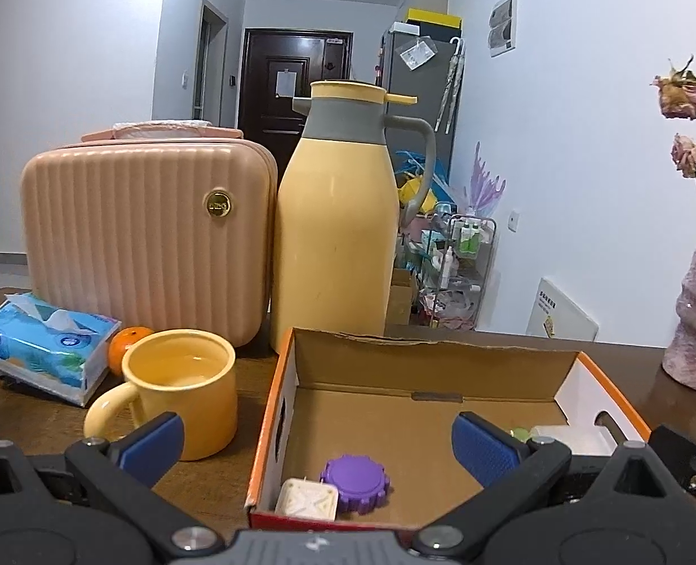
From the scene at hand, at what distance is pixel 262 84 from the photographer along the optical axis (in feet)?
14.058

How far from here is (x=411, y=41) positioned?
103.06 inches

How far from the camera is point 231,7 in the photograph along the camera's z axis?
3516 mm

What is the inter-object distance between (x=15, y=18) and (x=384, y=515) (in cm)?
364.8

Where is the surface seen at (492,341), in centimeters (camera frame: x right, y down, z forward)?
(21.2, 8.3, 58.8)

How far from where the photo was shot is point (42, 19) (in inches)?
76.53

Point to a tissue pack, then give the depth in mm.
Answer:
(48, 339), 330 mm

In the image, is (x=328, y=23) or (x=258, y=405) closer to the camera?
(x=258, y=405)

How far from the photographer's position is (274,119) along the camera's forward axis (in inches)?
173.72

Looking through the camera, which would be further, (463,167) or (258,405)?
(463,167)

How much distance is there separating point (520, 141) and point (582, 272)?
2.661 ft

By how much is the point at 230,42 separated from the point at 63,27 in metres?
1.968

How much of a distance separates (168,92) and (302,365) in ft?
9.026

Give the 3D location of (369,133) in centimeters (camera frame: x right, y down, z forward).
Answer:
(2.4, -15.6, 42.3)

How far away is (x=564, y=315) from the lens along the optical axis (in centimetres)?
130.4

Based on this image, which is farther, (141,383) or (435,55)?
(435,55)

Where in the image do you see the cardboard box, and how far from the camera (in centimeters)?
(426, 372), 42.9 centimeters

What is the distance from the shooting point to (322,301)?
17.75 inches

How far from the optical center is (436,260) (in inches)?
87.38

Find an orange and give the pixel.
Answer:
(125,342)
